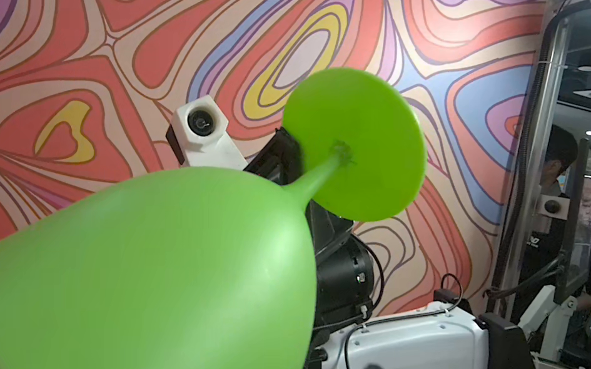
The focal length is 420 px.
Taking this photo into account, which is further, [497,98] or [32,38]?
[497,98]

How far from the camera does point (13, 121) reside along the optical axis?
602mm

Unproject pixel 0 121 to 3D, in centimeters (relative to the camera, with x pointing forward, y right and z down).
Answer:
(59.7, -46.4, -9.2)

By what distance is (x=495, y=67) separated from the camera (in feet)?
2.640

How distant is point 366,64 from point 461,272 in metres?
0.402

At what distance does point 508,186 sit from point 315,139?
73.6cm

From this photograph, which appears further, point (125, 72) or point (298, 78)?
point (298, 78)

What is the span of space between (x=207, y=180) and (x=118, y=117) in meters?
0.599

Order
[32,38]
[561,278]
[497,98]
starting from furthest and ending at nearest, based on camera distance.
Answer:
[497,98] > [561,278] > [32,38]

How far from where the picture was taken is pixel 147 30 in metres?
0.632

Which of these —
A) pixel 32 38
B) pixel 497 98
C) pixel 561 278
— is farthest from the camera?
pixel 497 98

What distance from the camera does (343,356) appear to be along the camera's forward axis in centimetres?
37.2

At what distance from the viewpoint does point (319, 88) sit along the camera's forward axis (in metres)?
0.202

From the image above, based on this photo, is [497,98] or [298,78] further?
[497,98]

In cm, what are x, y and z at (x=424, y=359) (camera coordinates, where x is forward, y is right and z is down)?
(41.4, 11.5, 15.0)

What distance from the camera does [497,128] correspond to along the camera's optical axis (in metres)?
0.820

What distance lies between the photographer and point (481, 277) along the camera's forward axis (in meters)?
0.848

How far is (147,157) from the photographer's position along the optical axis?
0.654m

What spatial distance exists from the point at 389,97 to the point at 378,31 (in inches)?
23.35

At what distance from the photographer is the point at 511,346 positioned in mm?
433

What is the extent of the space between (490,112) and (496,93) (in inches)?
1.31

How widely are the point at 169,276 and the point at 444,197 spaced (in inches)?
30.60

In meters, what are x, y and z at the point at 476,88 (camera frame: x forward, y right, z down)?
(0.798, 0.320, -0.165)
